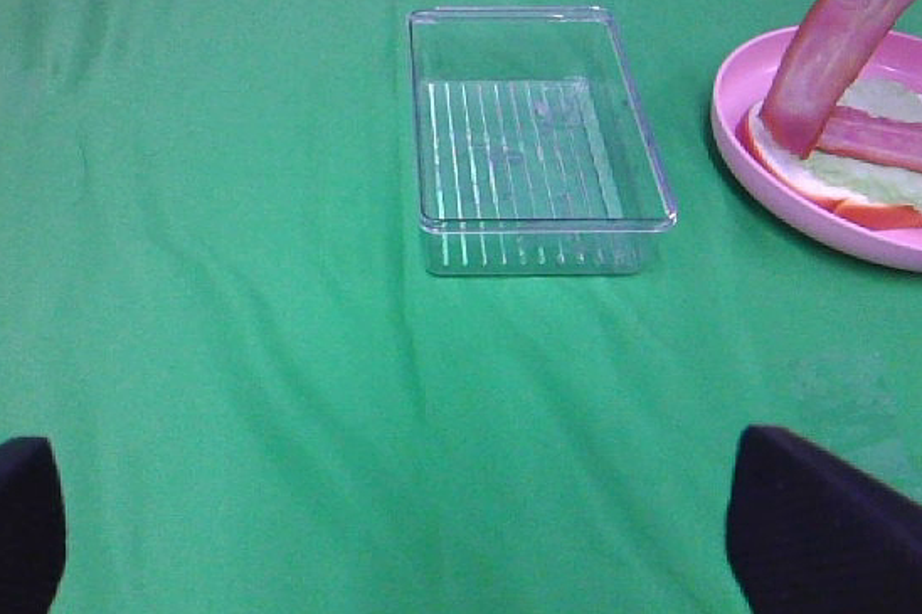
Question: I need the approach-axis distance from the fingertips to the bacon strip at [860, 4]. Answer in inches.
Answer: 13.9 in.

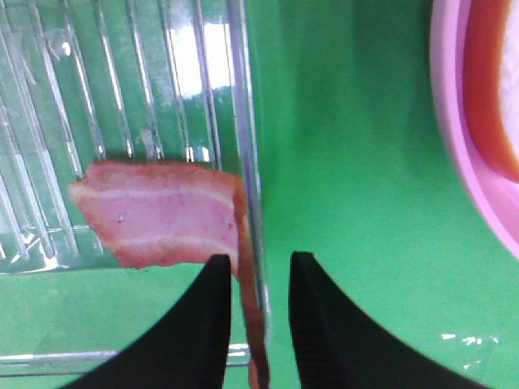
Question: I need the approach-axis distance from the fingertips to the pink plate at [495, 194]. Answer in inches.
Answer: 1.1 in.

